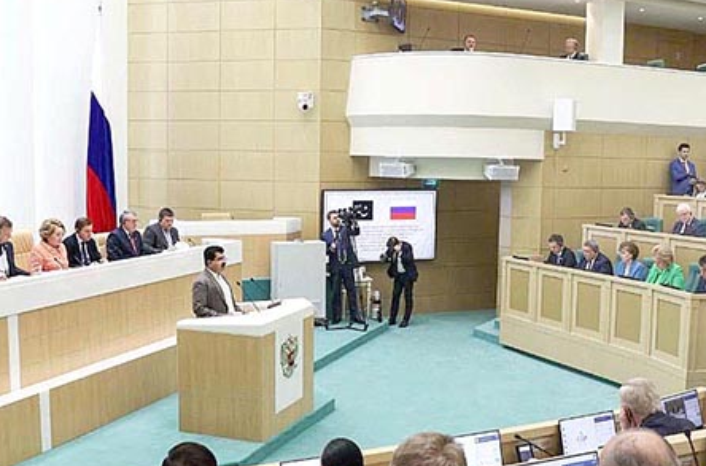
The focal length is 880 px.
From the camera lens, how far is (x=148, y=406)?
7.32 metres

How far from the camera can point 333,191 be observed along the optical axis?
12.2 m

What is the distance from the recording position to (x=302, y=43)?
12160 mm

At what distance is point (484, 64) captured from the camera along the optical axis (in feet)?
36.6

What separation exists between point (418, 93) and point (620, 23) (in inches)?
134

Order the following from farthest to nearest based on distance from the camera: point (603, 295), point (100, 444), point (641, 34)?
1. point (641, 34)
2. point (603, 295)
3. point (100, 444)

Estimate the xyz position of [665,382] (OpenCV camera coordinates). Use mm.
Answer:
(2968, 1419, 8130)

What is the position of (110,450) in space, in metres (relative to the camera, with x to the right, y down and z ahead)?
(-1.65, 1.49, 6.09)

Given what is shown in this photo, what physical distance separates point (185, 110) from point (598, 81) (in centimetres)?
587

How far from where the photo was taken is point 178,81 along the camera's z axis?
12.8 metres

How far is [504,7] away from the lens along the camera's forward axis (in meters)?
13.5

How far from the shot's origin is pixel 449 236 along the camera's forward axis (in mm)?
13287

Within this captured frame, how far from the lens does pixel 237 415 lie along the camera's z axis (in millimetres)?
6326

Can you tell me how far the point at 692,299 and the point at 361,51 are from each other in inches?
246

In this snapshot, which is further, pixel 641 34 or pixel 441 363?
pixel 641 34

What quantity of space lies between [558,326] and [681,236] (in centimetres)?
178

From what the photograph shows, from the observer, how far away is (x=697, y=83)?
12.5 m

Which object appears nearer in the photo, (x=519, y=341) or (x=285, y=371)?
(x=285, y=371)

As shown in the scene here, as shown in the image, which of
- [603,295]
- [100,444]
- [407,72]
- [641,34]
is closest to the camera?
[100,444]

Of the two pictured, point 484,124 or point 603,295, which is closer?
point 603,295

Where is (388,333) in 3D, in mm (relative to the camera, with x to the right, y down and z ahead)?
(479, 1324, 11539)

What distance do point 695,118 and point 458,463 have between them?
38.4 ft

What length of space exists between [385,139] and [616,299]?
4.17m
